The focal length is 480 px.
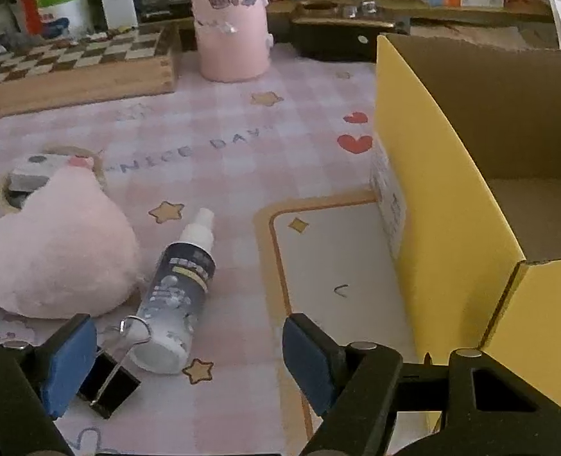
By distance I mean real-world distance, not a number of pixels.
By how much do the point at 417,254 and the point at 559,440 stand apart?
0.197 metres

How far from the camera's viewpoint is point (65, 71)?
0.493 meters

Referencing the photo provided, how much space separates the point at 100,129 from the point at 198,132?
0.359ft

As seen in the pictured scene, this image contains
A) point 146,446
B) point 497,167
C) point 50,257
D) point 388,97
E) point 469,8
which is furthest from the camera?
point 469,8

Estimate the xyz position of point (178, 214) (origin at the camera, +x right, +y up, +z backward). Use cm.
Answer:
(-7.6, 1.0, -35.4)

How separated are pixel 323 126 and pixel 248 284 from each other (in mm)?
213

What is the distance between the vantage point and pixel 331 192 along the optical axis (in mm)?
371

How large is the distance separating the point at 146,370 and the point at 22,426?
0.652ft

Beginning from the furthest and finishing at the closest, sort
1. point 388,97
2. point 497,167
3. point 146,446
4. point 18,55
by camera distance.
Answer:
point 18,55 > point 497,167 > point 388,97 > point 146,446

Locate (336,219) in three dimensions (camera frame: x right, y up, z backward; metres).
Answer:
(0.040, 0.006, -0.347)

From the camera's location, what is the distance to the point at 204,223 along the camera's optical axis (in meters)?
0.309

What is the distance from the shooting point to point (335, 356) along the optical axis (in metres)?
0.102

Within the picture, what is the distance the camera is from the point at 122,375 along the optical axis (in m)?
0.222

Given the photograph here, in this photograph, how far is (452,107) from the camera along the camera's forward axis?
0.333 metres

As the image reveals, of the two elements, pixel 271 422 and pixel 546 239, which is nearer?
pixel 271 422

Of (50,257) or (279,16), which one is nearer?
(50,257)

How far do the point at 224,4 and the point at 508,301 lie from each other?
1.482 ft

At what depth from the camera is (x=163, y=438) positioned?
0.713 ft

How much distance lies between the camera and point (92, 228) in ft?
0.795

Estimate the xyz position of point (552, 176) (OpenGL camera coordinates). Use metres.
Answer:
(0.244, 0.042, -0.375)

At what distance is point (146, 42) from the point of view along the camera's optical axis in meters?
0.542

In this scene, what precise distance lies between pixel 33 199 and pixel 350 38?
445 mm

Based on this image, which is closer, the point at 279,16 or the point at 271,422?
the point at 271,422
